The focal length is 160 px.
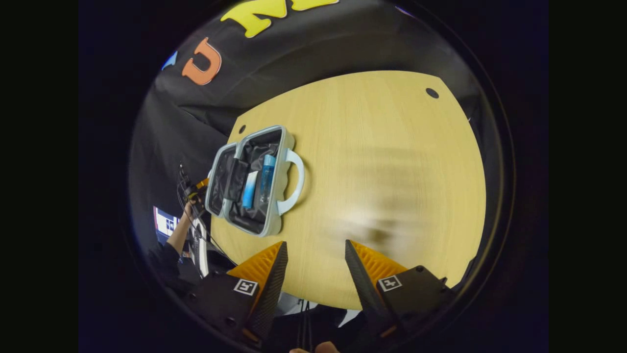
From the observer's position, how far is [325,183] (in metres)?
0.369

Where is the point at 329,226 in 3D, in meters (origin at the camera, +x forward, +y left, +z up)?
(0.332, -0.034, -0.120)

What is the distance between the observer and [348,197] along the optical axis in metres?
0.331

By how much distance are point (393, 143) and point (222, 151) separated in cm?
69.3

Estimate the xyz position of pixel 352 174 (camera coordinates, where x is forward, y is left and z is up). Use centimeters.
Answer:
(34.0, -8.4, 1.3)

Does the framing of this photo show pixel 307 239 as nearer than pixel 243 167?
Yes

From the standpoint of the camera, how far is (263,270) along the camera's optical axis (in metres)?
0.091

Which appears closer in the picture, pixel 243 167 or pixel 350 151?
pixel 350 151

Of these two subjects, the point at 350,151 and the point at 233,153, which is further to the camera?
the point at 233,153

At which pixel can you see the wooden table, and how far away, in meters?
[392, 171], 0.296 meters

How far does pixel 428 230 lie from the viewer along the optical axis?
8.97 inches

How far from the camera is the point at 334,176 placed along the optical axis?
14.26 inches

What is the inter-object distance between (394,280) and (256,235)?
1.030ft

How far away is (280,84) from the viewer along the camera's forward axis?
522 millimetres

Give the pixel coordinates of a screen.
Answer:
(164, 223)

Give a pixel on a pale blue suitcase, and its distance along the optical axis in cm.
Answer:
(281,162), 36.8 cm

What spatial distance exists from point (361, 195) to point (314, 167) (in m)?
0.146

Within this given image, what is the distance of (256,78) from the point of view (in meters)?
0.466

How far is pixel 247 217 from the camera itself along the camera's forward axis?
43.6 centimetres

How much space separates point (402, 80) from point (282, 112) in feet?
1.519
